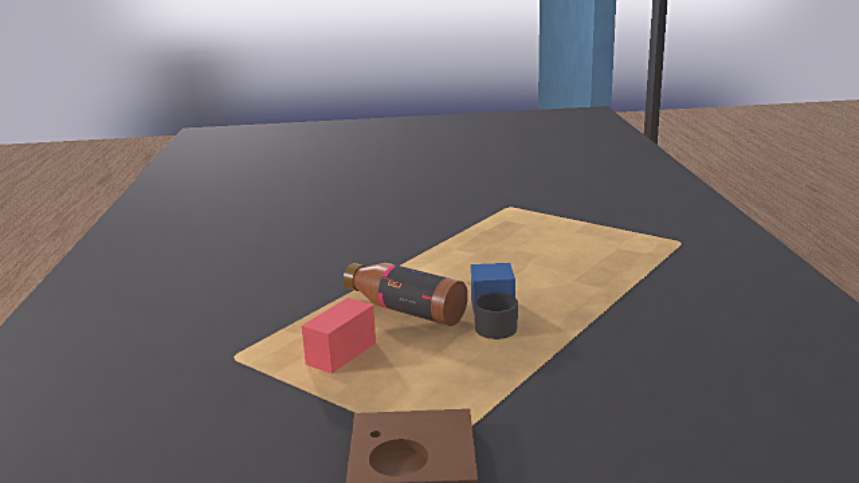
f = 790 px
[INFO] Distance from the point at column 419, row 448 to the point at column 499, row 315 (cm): 20.6
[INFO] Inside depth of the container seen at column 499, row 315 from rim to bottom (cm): 2.8
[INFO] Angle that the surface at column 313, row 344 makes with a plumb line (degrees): 0
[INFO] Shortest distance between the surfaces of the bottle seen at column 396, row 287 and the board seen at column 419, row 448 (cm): 16.0
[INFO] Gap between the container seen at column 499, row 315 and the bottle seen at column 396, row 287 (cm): 1.9
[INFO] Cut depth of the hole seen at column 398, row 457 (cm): 1.1
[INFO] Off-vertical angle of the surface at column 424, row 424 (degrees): 90
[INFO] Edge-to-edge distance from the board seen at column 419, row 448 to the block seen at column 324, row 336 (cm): 9.4
